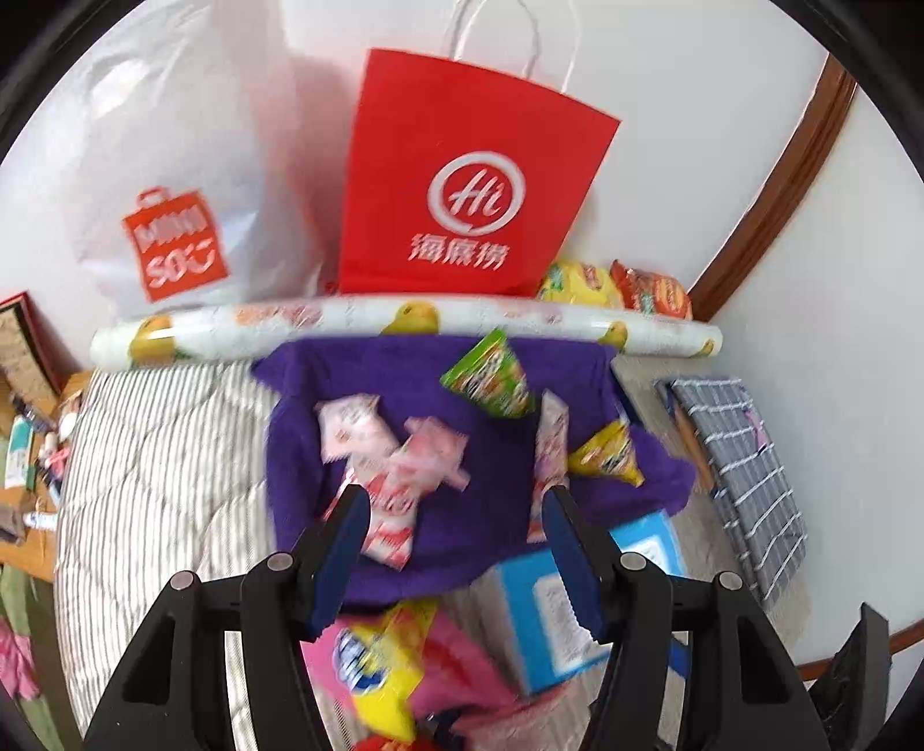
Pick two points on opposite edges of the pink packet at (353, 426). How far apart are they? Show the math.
Actual size ≈ 4.8 cm
Opposite edges: (321, 431), (385, 423)
Size in the image = sqrt((385 - 321)^2 + (431 - 423)^2) = 64 px
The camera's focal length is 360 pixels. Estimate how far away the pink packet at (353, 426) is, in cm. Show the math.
Depth = focal length * actual size / size in the image = 360 * 4.8 / 64 = 27.0 cm
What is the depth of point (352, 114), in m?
0.254
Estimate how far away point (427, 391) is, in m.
0.322
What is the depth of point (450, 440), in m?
0.273
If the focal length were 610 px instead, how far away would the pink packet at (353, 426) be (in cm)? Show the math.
Depth = focal length * actual size / size in the image = 610 * 4.8 / 64 = 45.8 cm
